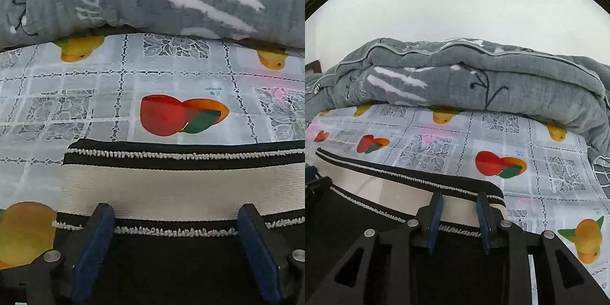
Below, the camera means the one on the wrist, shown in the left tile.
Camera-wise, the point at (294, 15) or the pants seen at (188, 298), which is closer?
the pants seen at (188, 298)

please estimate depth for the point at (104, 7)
Estimated at 237 mm.

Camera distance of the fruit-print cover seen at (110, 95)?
234 mm or so.

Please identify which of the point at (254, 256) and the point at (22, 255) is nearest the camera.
Pretty sure it's the point at (254, 256).

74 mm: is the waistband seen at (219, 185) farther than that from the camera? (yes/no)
yes

